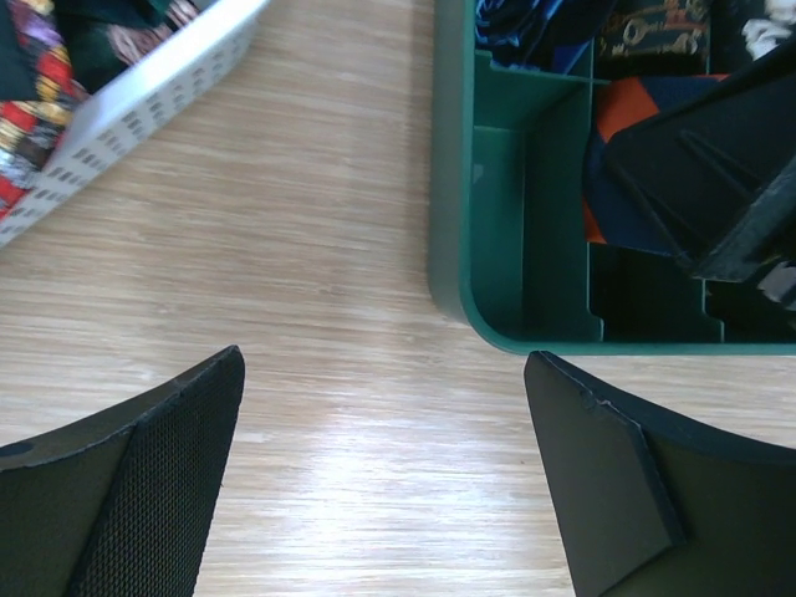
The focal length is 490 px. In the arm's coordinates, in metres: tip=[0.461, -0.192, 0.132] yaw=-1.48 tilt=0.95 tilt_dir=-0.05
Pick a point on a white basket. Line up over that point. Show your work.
White basket: at (137, 100)
Spot straight below the gripper: (348, 347)
Offset right in the picture ~ -0.080 m
Offset up in the picture ~ 0.084 m
Picture right, in the arm's axes = (cos(yaw), sin(yaw)) = (cos(-1.48), sin(-1.48)) = (0.091, -0.996)
Picture up, in the arm's axes = (-sin(yaw), cos(yaw)) = (0.996, 0.091)
Move = offset right * picture right + offset up * picture up = -0.080 * (0.091, -0.996) + 0.084 * (0.996, 0.091) = (0.076, 0.087) m
Target = tip + move = (0.461, -0.192) + (0.076, 0.087) = (0.537, -0.105) m
Length of the move = sqrt(0.076**2 + 0.087**2) = 0.116 m
Lined up to begin with (within 0.02 m)? 0.116 >= 0.02, so no
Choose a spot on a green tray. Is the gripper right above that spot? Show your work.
Green tray: at (450, 188)
Spot straight below the gripper: (348, 347)
Offset right in the picture ~ 0.036 m
Offset up in the picture ~ 0.070 m
Picture right, in the arm's axes = (cos(yaw), sin(yaw)) = (cos(-1.48), sin(-1.48)) = (0.091, -0.996)
Picture up, in the arm's axes = (-sin(yaw), cos(yaw)) = (0.996, 0.091)
Move = offset right * picture right + offset up * picture up = 0.036 * (0.091, -0.996) + 0.070 * (0.996, 0.091) = (0.073, -0.029) m
Target = tip + move = (0.461, -0.192) + (0.073, -0.029) = (0.534, -0.221) m
Length of the move = sqrt(0.073**2 + (-0.029)**2) = 0.079 m
Lined up (within 0.02 m)? 0.079 >= 0.02, so no
